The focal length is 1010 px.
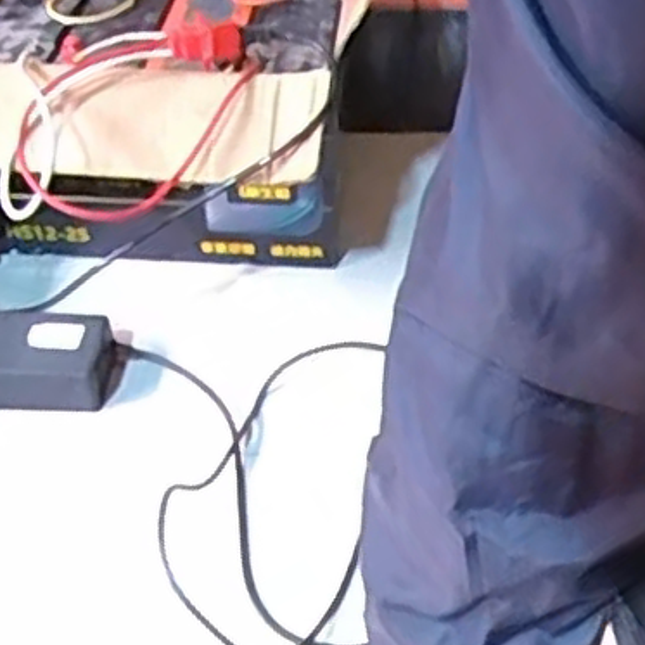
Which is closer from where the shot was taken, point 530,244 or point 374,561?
point 530,244

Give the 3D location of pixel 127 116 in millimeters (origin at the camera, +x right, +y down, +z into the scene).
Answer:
(-152, -161, 789)

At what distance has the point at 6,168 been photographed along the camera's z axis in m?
0.78

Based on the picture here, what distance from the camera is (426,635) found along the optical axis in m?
0.38

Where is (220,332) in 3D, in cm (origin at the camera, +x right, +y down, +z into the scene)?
(-8.8, 0.8, 88.4)

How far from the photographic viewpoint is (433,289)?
31.1 cm

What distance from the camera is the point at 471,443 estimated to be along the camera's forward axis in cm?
32.7

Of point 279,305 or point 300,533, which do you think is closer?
point 300,533

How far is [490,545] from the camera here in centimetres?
34.0

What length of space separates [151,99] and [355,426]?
304mm

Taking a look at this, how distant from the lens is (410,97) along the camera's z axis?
41.33 inches

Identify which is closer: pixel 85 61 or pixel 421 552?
pixel 421 552

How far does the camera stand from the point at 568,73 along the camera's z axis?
23.1cm

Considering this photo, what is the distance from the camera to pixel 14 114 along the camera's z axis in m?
0.78

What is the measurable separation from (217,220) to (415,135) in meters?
0.27

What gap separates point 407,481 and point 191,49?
20.26 inches

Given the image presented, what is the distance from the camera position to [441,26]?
101.6 centimetres

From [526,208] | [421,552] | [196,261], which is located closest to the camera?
[526,208]

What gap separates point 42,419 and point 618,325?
0.61 m

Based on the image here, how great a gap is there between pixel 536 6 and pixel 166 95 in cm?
59.3

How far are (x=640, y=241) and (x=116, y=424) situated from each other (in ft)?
1.99

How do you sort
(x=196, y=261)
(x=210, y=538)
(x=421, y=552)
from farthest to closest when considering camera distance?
(x=196, y=261) → (x=210, y=538) → (x=421, y=552)

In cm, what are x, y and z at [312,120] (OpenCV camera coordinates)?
(-0.8, -15.6, 77.0)
